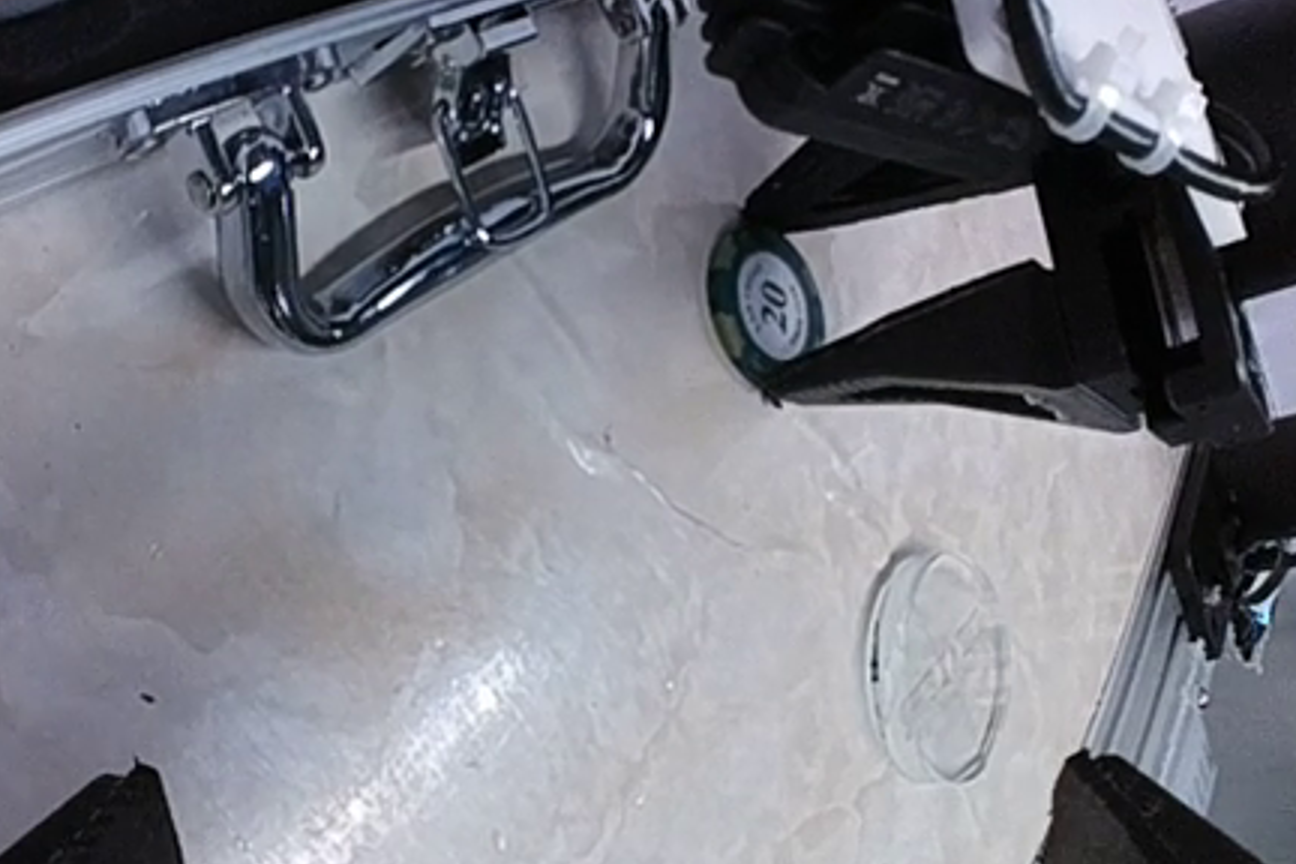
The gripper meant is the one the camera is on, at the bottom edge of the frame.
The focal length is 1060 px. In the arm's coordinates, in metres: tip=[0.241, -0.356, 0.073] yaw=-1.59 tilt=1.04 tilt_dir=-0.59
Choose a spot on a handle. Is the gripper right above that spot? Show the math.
Handle: pixel (448, 235)
Spot straight below the gripper: (295, 784)
Error right in the picture ≈ 0.017 m
Error up in the picture ≈ 0.088 m
Picture right, in the arm's axes = (cos(yaw), sin(yaw)) = (cos(-1.59), sin(-1.59)) = (-0.019, -1.000)
Picture up, in the arm's axes = (-sin(yaw), cos(yaw)) = (1.000, -0.019)
Move = error right * picture right + error up * picture up = 0.017 * (-0.019, -1.000) + 0.088 * (1.000, -0.019) = (0.088, -0.019) m
Target = tip + move = (0.241, -0.356) + (0.088, -0.019) = (0.329, -0.375) m
Distance to move = sqrt(0.088^2 + (-0.019)^2) = 0.090 m
Lined up (within 0.02 m)? 0.090 >= 0.02, so no
